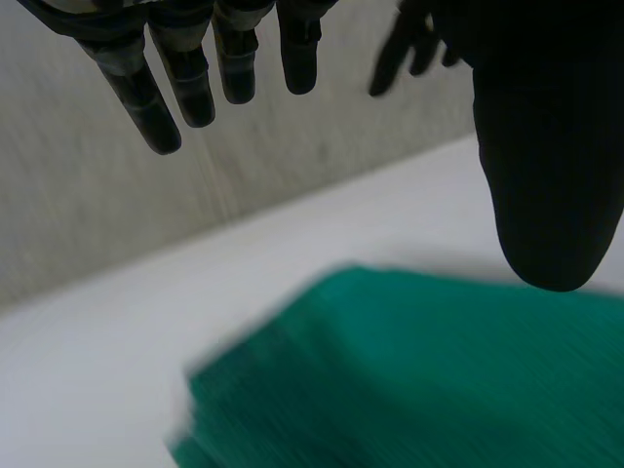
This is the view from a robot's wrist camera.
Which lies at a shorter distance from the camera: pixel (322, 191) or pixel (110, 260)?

pixel (110, 260)

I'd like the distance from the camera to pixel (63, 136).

549 millimetres

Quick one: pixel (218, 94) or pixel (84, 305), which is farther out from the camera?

pixel (218, 94)

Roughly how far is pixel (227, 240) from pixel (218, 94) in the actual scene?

240 millimetres

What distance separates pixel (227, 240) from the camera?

606 millimetres

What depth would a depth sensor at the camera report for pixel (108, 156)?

578 millimetres

